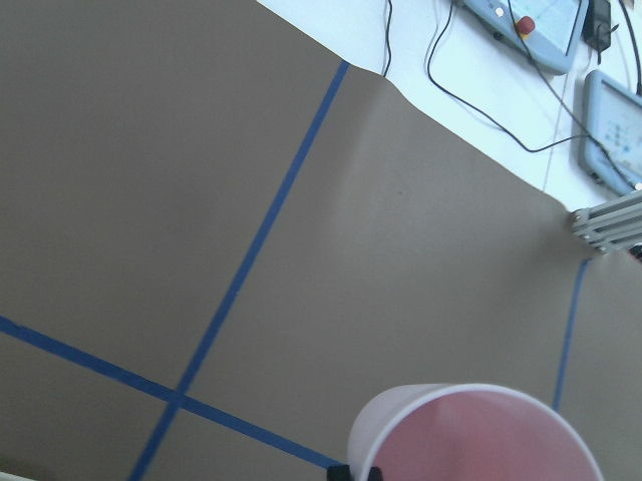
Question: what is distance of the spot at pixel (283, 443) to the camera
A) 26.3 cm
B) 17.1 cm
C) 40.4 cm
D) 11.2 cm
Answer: C)

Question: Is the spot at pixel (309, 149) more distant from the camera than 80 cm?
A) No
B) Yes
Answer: A)

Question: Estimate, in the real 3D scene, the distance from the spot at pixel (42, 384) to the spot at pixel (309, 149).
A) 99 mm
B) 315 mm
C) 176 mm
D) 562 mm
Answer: B)

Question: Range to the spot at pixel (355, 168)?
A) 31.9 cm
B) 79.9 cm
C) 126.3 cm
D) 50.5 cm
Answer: D)

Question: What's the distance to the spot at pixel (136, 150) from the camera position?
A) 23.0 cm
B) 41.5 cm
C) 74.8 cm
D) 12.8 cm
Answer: B)

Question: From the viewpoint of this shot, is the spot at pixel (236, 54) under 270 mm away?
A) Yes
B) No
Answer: B)

